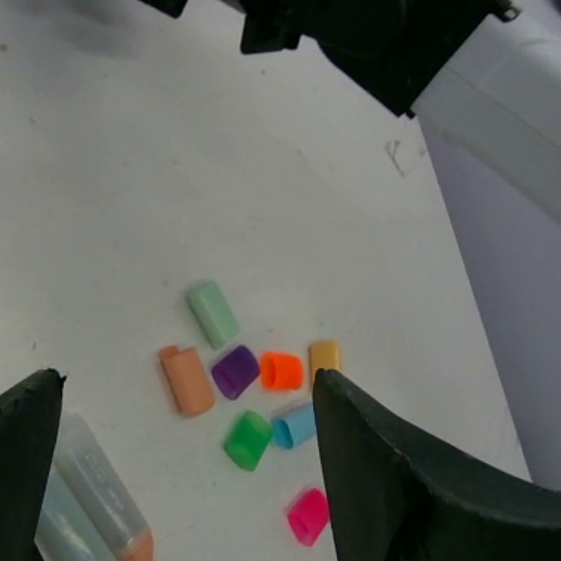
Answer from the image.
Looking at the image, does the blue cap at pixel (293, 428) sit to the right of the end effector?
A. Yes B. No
A.
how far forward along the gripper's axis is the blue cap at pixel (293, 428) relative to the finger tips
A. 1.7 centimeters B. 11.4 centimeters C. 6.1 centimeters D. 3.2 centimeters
B.
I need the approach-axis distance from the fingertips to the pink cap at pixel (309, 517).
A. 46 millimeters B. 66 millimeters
B.
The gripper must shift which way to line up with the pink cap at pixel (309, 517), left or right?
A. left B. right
B.
